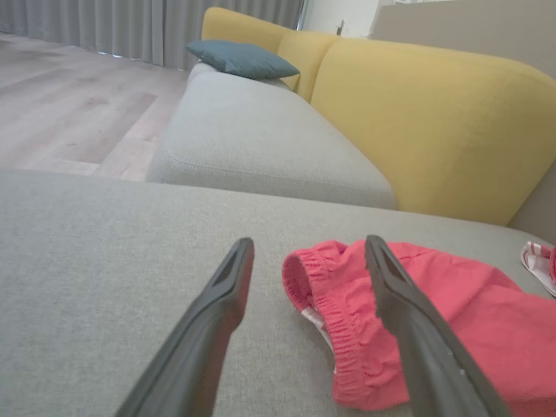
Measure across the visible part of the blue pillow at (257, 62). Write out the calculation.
Physical size: about 65.2 cm
Edges: (186, 46), (299, 72)
Size in pixels = sqrt((299 - 186)^2 + (72 - 46)^2) = 116 px
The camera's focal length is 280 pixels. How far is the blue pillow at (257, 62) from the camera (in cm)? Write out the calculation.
Depth = focal length * physical size / size in pixels = 280 * 65.2 / 116 = 157.4 cm
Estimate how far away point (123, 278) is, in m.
0.220
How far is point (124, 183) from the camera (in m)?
0.354
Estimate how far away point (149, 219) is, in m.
0.293
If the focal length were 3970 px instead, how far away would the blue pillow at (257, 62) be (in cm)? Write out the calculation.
Depth = focal length * physical size / size in pixels = 3970 * 65.2 / 116 = 2231.4 cm
